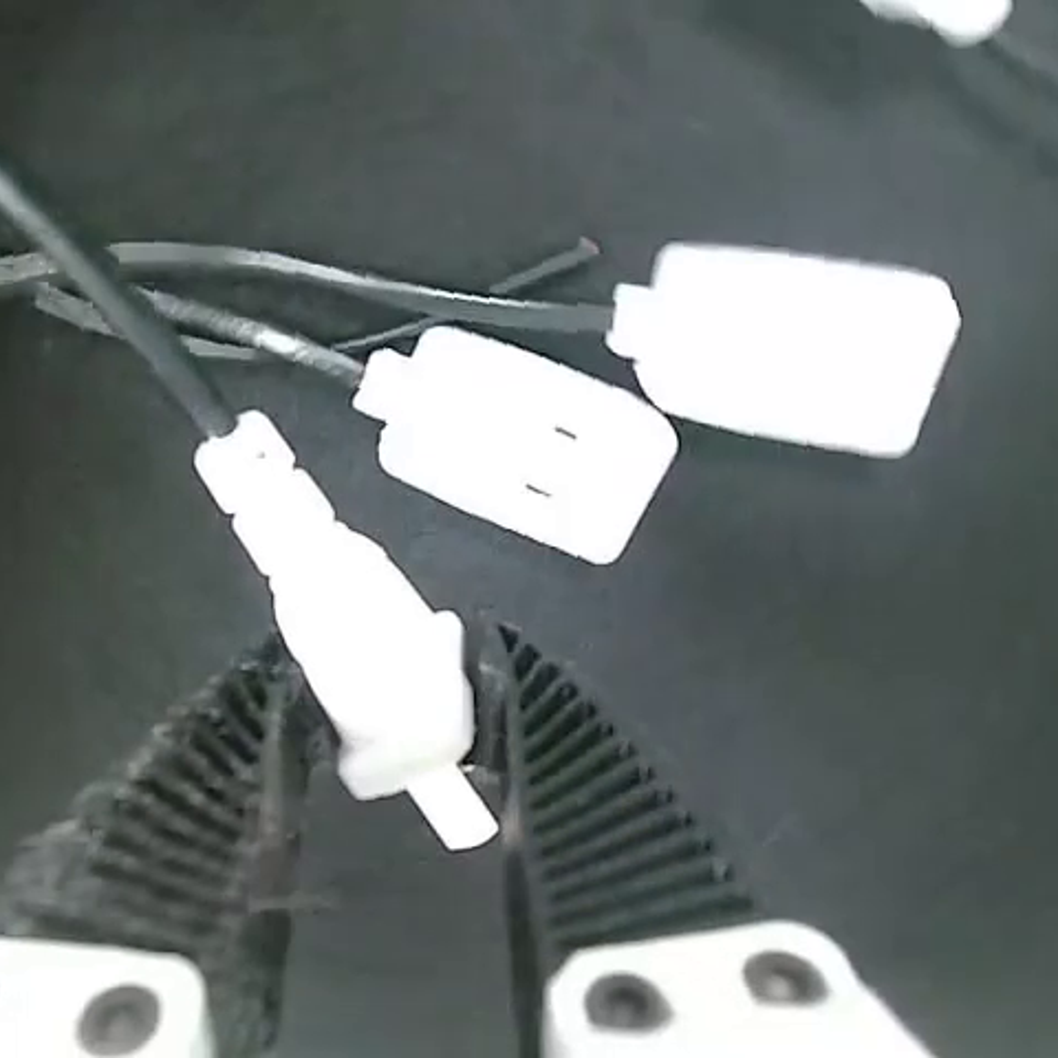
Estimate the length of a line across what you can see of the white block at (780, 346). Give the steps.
Actual size: about 3.4 cm
Edge pixels: (766, 437), (795, 254)
Apparent size = sqrt((795 - 766)^2 + (437 - 254)^2) = 185 px
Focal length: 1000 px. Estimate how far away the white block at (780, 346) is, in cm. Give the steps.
Distance = focal length * actual size / apparent size = 1000 * 3.4 / 185 = 18.4 cm
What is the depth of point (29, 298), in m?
0.188
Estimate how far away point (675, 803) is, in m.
0.096
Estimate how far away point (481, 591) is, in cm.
21.3
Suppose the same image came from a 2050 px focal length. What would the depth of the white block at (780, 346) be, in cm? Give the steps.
Distance = focal length * actual size / apparent size = 2050 * 3.4 / 185 = 37.7 cm
